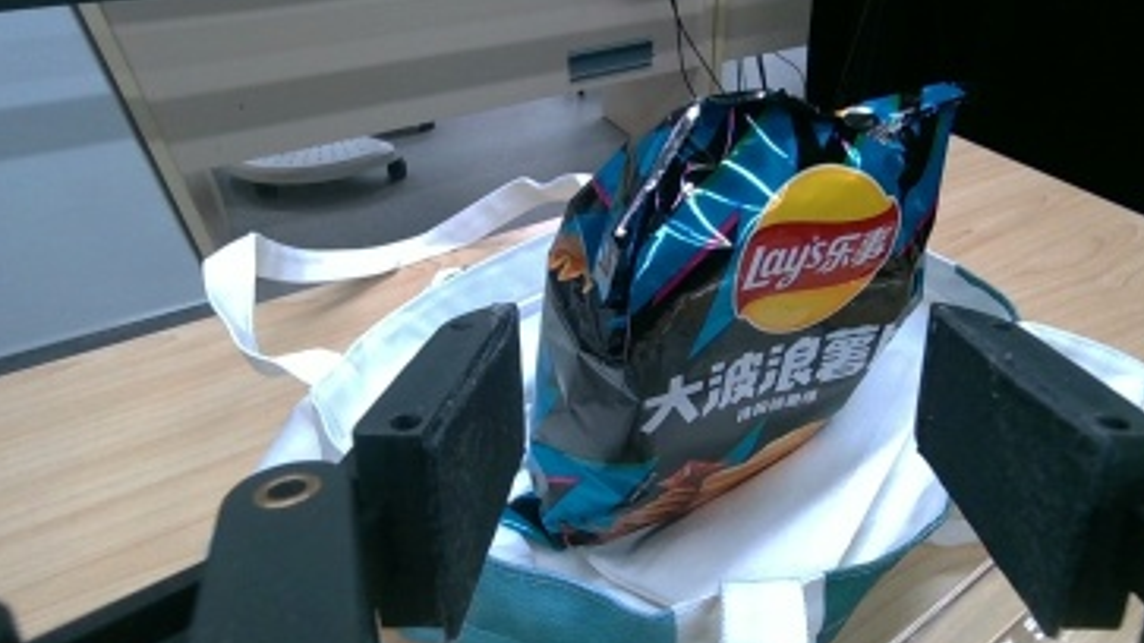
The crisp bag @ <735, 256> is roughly 12.5 centimeters across.
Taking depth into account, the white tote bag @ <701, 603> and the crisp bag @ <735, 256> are 9.7 centimeters apart.
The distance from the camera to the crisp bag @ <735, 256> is 19.5 centimeters.
